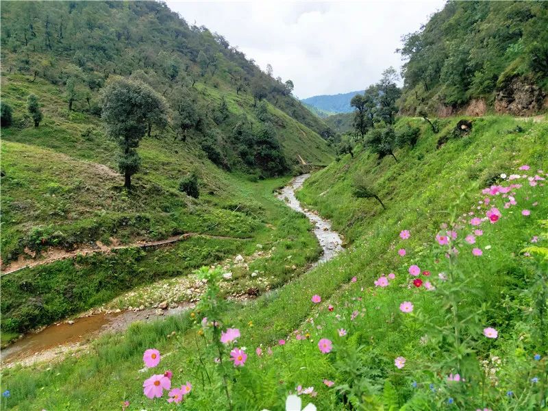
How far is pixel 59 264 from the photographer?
63.6ft

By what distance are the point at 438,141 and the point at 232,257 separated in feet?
67.0

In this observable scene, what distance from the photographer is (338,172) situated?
157 feet

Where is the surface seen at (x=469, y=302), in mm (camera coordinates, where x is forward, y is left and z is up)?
(4492, -2909, -1442)

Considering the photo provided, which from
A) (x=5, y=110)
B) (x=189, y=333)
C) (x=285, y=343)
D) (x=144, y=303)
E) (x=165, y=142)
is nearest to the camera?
(x=285, y=343)

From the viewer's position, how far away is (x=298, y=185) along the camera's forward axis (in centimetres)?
6375

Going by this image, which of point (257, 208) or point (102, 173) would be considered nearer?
point (102, 173)

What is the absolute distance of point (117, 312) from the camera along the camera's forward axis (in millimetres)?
18125

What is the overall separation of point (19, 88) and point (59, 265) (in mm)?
40550

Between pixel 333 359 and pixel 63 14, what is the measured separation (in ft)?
348

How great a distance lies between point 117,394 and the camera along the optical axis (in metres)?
8.77

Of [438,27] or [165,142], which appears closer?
[165,142]

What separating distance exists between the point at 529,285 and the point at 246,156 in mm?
72060

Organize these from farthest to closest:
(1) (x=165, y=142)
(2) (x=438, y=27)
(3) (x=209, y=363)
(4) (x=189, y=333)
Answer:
(2) (x=438, y=27)
(1) (x=165, y=142)
(4) (x=189, y=333)
(3) (x=209, y=363)

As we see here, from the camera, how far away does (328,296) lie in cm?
1163

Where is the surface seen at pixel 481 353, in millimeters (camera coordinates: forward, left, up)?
(3900, -2676, -1906)

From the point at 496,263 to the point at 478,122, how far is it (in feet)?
73.6

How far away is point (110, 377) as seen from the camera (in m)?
10.5

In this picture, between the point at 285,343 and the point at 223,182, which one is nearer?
the point at 285,343

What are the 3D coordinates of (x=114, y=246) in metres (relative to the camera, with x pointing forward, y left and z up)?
(22.48, 11.91, -3.09)

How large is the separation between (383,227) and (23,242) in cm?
2237

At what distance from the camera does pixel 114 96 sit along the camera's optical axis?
25.7 meters

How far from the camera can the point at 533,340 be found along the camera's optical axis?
264 centimetres
